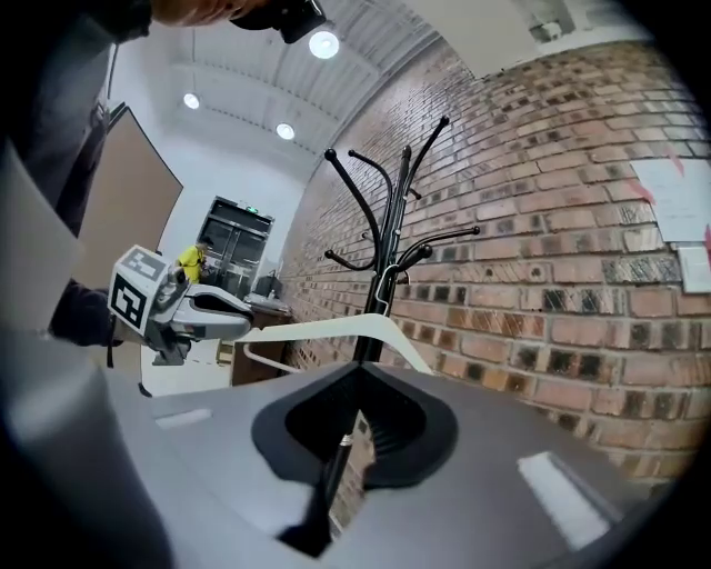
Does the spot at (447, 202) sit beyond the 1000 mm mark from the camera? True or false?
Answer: false
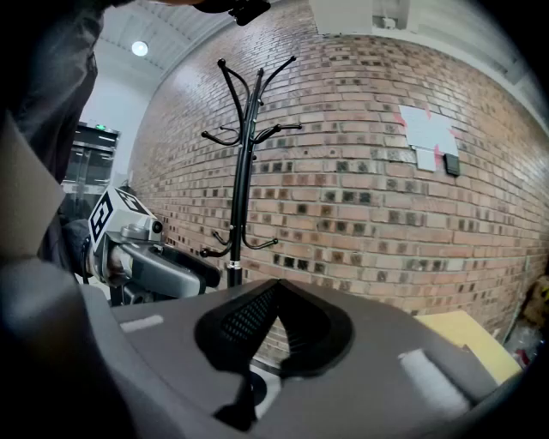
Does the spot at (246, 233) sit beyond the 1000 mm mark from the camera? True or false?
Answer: false
